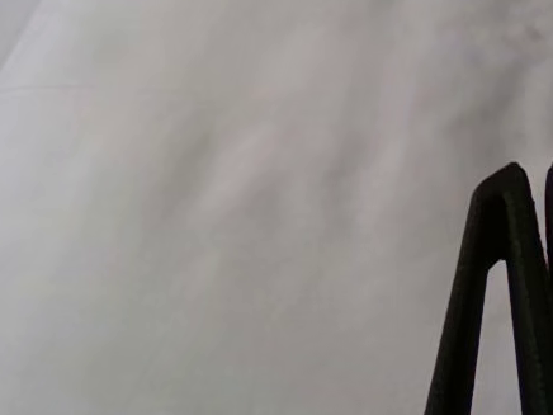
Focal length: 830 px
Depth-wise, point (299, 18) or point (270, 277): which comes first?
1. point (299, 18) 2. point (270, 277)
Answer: 2. point (270, 277)
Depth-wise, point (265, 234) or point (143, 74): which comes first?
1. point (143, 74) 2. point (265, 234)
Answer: 2. point (265, 234)
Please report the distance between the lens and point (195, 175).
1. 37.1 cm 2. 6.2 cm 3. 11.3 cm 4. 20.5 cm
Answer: 1. 37.1 cm
